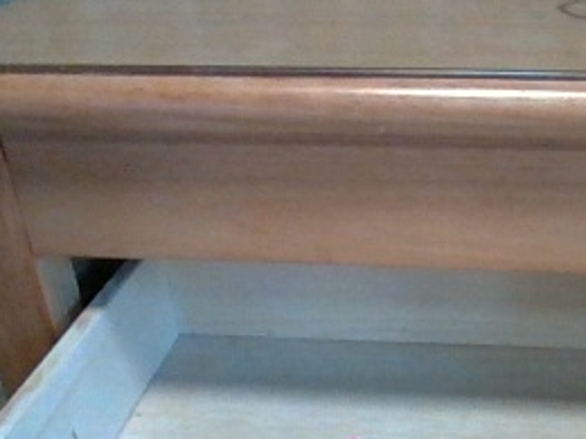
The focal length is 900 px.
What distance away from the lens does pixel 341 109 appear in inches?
14.50

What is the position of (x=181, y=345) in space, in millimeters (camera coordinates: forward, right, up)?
(552, -66, -77)

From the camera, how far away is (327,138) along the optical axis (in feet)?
1.245

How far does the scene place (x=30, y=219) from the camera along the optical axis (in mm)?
441

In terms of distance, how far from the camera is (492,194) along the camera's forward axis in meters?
0.378

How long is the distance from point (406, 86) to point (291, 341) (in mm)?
224

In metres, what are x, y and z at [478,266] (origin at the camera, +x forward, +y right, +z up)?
(0.398, 0.084, -0.021)

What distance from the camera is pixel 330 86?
0.371 meters

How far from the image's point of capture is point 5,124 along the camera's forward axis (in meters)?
0.409

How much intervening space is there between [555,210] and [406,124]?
2.93 inches

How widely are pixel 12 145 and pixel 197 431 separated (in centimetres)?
16.9

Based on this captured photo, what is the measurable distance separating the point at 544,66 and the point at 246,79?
0.121m

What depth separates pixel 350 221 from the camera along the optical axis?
1.313ft

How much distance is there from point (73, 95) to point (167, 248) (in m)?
0.080

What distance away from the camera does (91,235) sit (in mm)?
437

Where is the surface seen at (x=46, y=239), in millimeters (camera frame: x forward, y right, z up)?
(445, -114, -11)

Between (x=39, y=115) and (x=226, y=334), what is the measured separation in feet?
0.665

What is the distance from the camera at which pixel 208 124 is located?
38.5cm
